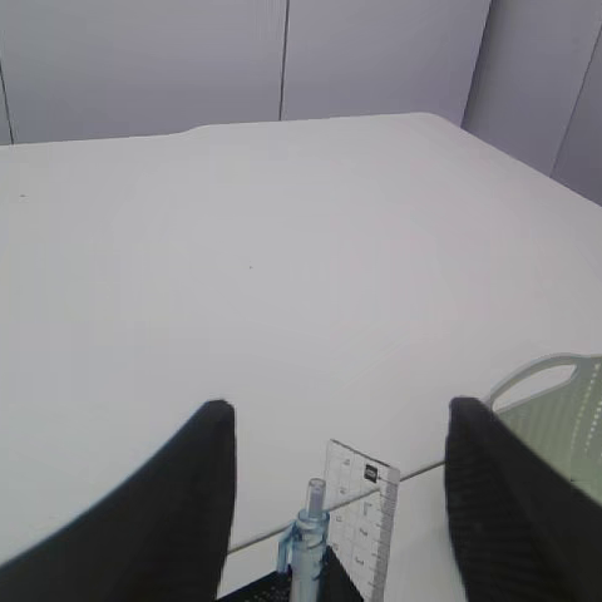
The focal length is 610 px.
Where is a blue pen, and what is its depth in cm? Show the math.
Position in the image: (302, 539)
Edges: (283, 536), (325, 543)
Span in pixels = √((325 - 283)² + (543 - 536)²) = 43 px
Actual span ≈ 1.4 cm
Depth = focal length × actual span / span in pixels = 610 × 1.4 / 43 = 19.9 cm
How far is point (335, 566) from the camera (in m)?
0.203
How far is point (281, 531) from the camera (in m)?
0.338
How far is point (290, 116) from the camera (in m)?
0.910
